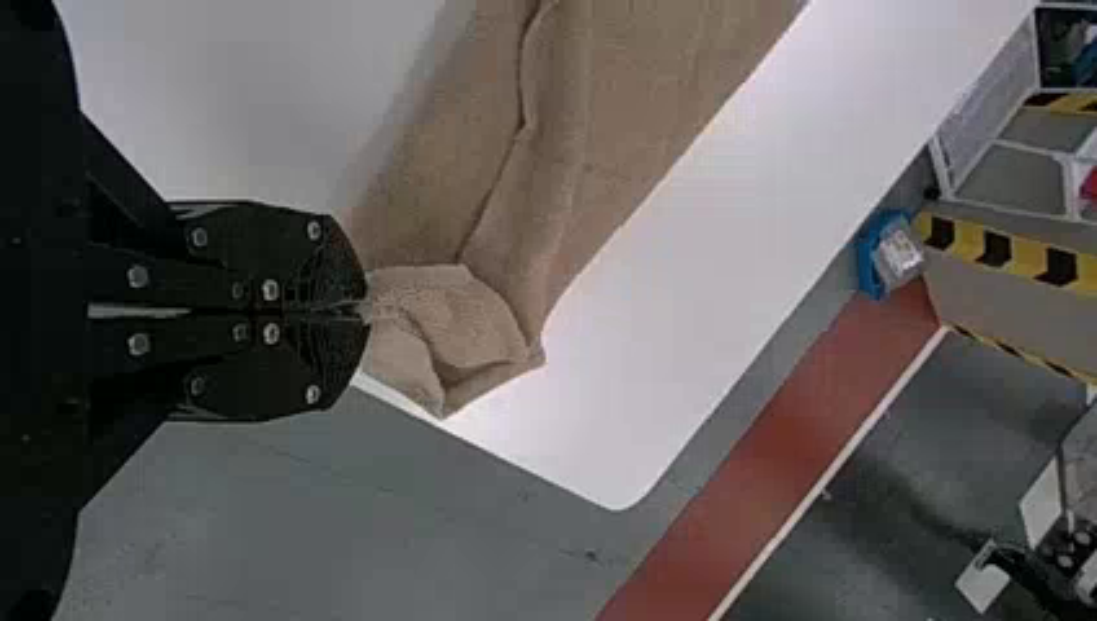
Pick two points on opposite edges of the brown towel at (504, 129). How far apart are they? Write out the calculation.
True size ≈ 16.7 cm
Edges: (435, 79), (626, 218)
Size in the image = √((626 - 435)² + (218 - 79)²) = 236 px
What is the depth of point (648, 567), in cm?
225.1
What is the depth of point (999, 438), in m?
4.075
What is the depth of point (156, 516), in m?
1.174
